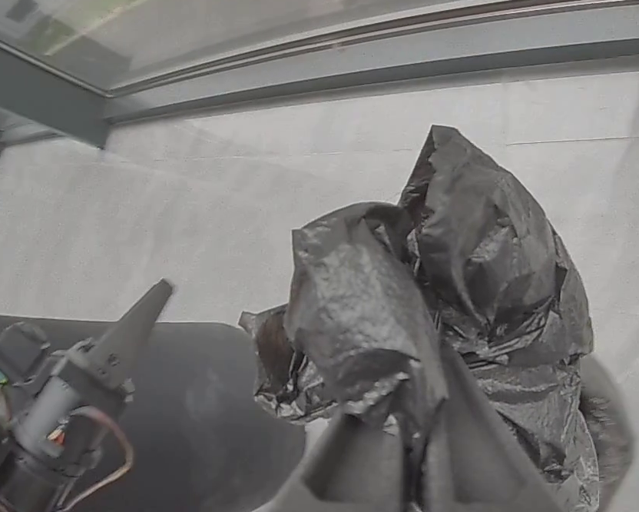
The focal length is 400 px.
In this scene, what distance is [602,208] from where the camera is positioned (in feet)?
1.404

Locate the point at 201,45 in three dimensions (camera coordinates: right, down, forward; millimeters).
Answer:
(-269, -425, 767)

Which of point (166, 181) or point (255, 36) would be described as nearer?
point (255, 36)

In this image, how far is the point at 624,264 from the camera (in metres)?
0.413

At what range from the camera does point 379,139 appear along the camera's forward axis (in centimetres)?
62.4

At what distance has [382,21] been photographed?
0.564 m

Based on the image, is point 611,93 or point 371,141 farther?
point 371,141

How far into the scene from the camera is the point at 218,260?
2.692 feet

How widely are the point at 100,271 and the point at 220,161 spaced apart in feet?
1.772

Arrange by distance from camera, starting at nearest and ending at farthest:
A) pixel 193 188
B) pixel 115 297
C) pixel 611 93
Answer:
1. pixel 611 93
2. pixel 193 188
3. pixel 115 297

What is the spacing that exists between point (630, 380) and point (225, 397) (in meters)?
0.513

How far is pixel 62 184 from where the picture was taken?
4.451 ft

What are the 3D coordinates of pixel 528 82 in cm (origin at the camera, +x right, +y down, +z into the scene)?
(30.0, -24.0, 48.1)

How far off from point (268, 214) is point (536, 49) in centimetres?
53.9

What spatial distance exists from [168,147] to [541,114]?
857mm

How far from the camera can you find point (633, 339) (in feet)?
1.332

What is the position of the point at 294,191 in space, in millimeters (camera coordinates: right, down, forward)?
(-46, -114, 721)

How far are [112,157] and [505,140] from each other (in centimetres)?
110.5

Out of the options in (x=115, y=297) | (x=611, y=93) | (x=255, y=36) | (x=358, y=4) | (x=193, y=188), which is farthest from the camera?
(x=115, y=297)

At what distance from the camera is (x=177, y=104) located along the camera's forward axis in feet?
2.995

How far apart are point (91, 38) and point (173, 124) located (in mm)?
289

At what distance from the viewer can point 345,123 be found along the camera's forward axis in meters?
0.664

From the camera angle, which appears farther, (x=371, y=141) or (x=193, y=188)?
(x=193, y=188)
